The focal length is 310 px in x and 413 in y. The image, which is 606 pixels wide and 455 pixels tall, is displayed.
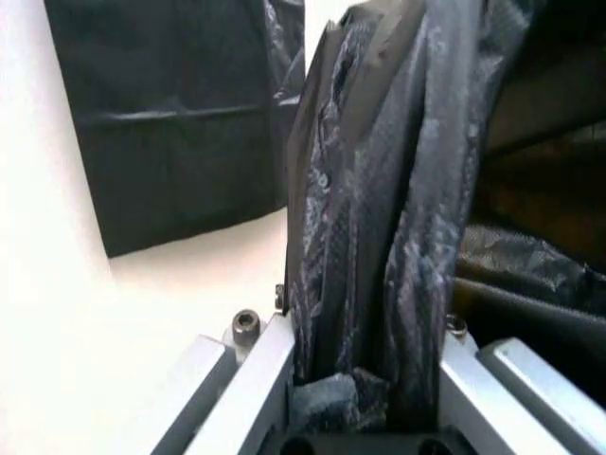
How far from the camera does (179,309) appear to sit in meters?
0.458

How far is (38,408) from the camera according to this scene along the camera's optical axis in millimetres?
374

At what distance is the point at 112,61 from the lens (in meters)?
0.315

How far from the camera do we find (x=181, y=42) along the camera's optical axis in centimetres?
34.5

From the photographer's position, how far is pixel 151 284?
422 mm

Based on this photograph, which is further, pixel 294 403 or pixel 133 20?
pixel 133 20

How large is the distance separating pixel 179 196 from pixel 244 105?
0.402ft

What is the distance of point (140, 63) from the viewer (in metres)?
0.329

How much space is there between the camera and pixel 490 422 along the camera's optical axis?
0.199ft

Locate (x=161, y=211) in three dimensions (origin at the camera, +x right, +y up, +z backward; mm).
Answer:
(-175, 18, -381)

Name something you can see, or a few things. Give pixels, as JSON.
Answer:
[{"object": "film", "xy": [379, 217]}]

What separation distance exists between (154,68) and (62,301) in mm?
234

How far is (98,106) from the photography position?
1.042 ft

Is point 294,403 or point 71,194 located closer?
point 294,403

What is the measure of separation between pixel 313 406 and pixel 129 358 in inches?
17.34

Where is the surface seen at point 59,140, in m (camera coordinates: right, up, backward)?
(-0.259, 0.073, -0.323)

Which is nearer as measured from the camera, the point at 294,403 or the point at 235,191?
the point at 294,403

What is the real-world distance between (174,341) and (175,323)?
23mm
